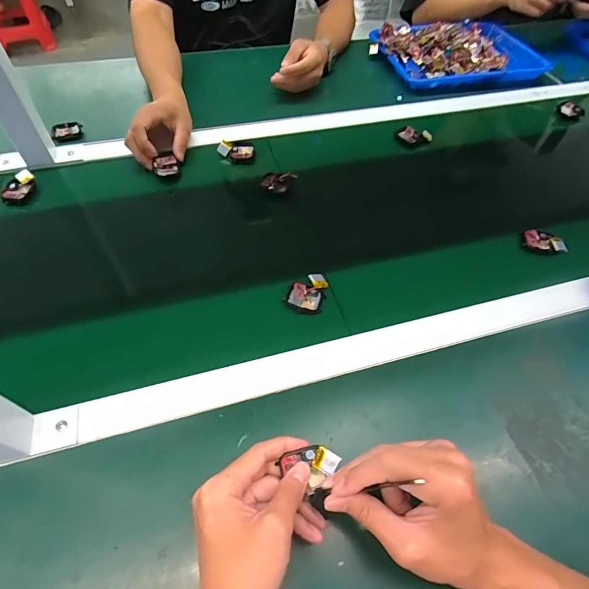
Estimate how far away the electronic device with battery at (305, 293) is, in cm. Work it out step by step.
Opposite edges: (284, 297), (325, 297)
True span: about 5.0 cm
Apparent span = 325 - 284 = 41 px
Focal length: about 380 px
Distance = focal length * true span / apparent span = 380 * 5.0 / 41 = 46.3 cm
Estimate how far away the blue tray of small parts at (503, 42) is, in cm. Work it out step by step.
Opposite edges: (391, 67), (546, 58)
True span: about 33.6 cm
Apparent span = sqrt((546 - 391)^2 + (67 - 58)^2) = 155 px
Distance = focal length * true span / apparent span = 380 * 33.6 / 155 = 82.4 cm
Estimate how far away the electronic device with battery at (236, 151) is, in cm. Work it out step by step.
Opposite edges: (217, 150), (255, 153)
True span: about 6.2 cm
Apparent span = sqrt((255 - 217)^2 + (153 - 150)^2) = 38 px
Distance = focal length * true span / apparent span = 380 * 6.2 / 38 = 62.0 cm
